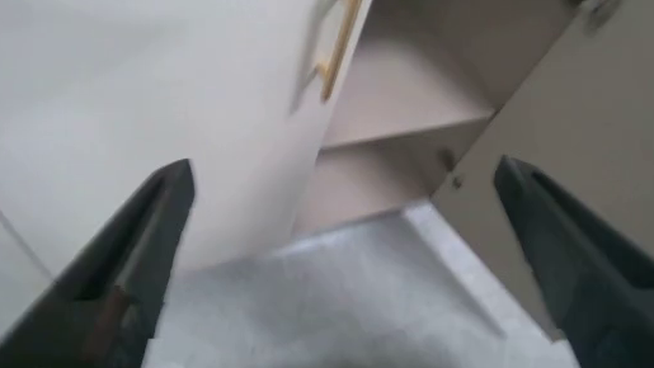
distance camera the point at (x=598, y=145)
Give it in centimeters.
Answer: Close to 64.7 cm.
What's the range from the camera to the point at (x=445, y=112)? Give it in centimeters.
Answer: The point at (x=445, y=112) sits about 74.5 cm away.
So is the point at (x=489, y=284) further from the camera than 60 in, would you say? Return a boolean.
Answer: false
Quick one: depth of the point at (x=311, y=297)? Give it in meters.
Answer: Somewhere near 0.912 m.
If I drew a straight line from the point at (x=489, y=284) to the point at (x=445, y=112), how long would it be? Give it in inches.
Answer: I'd say 22.0 in.
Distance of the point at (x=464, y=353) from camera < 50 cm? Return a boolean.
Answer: false
